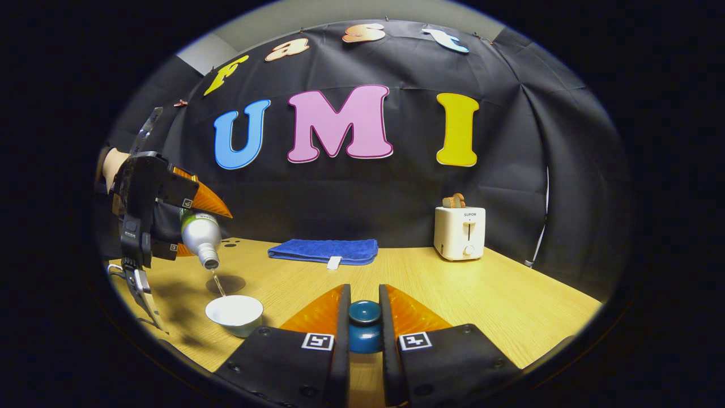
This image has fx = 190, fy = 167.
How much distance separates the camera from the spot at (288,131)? The depth is 611 millimeters.
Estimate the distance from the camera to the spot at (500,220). Around 536 millimeters.
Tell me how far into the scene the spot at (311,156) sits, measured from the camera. About 628 millimeters from the camera.
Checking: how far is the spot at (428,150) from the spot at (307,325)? I get 630 millimeters.
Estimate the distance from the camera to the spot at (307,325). I'd estimate 77 millimeters.
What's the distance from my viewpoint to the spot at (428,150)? About 569 millimeters.
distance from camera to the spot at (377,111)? It's about 553 millimeters away.
